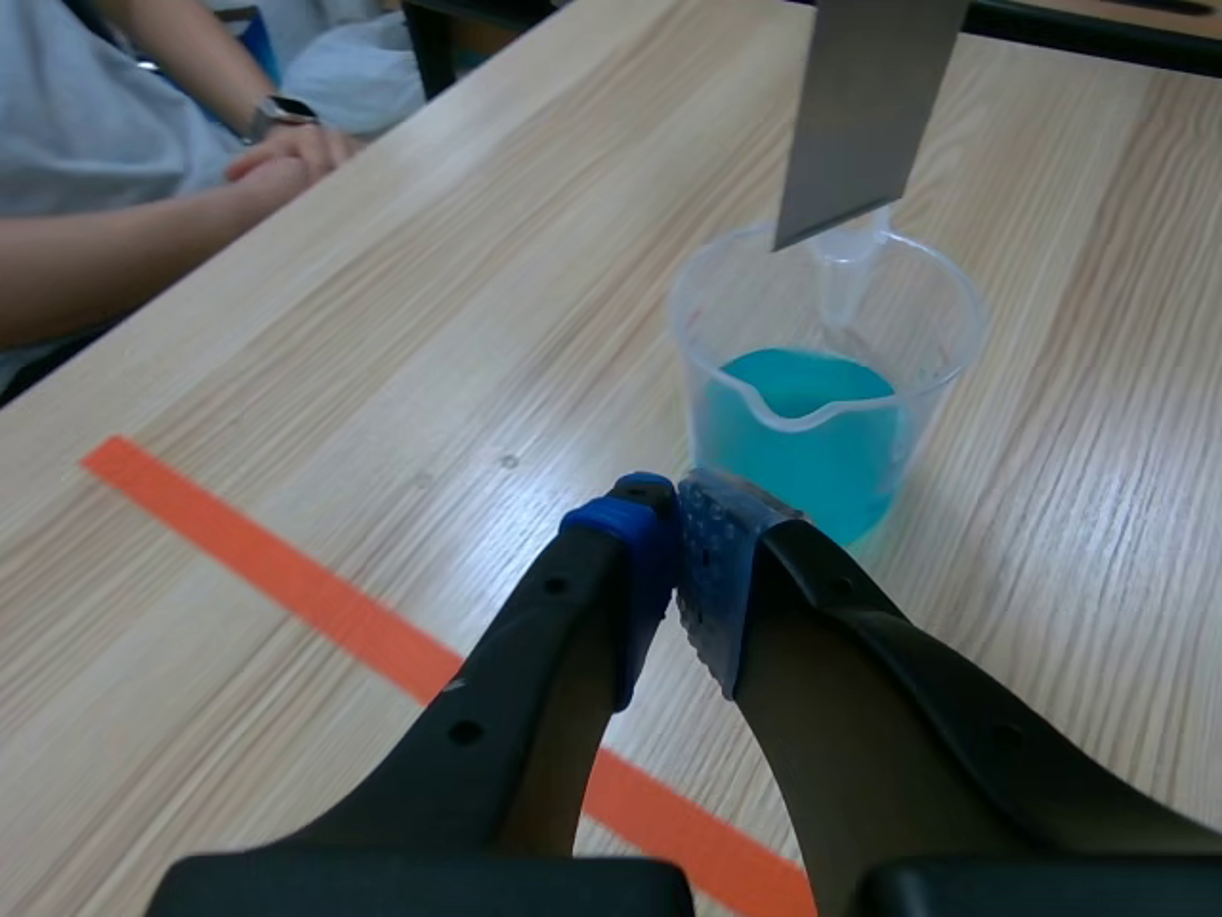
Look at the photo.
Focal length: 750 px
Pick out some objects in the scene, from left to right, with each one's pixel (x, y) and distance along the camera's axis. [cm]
smartwatch: [273, 111], 70.0 cm
orange tape strip: [724, 862], 21.6 cm
clear plastic beaker: [818, 367], 28.6 cm

